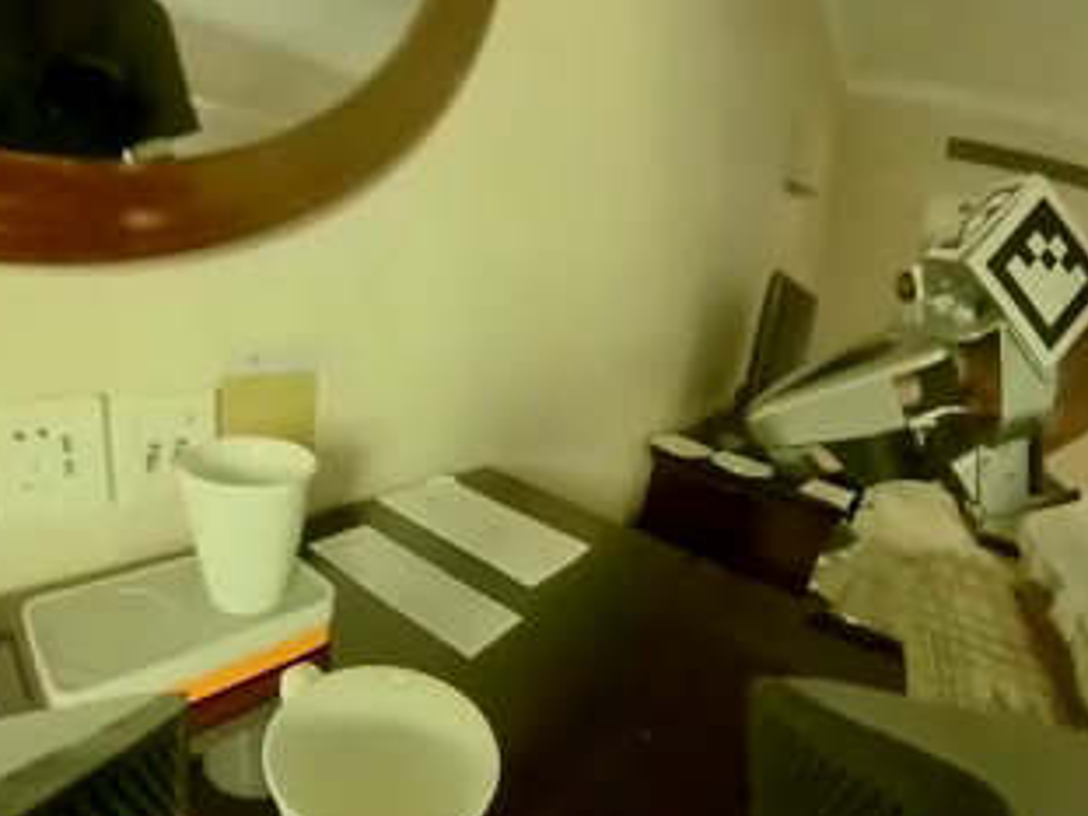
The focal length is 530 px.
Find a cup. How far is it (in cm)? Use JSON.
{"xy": [229, 516], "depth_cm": 27.5}
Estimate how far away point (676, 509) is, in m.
1.232
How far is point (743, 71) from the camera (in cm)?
115.9
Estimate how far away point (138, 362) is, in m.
0.366
